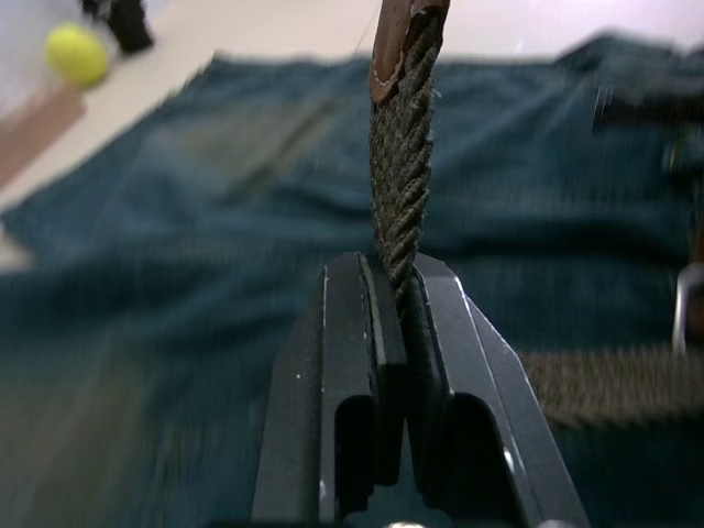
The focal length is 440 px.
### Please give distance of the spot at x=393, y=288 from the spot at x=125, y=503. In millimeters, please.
158 millimetres.

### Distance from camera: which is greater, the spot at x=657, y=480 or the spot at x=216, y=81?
The spot at x=216, y=81.

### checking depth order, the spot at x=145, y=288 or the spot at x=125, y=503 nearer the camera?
The spot at x=125, y=503.

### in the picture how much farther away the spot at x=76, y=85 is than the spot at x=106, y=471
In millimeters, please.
351 millimetres.

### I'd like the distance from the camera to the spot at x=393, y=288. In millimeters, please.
75 millimetres.

